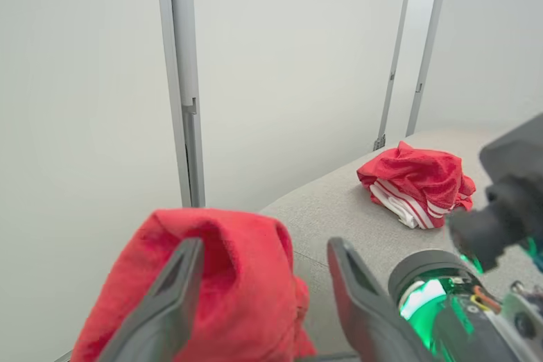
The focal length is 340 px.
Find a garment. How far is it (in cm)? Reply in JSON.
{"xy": [413, 179], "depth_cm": 50.4}
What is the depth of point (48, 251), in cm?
56.5
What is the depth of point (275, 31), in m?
0.825
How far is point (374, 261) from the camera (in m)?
0.469
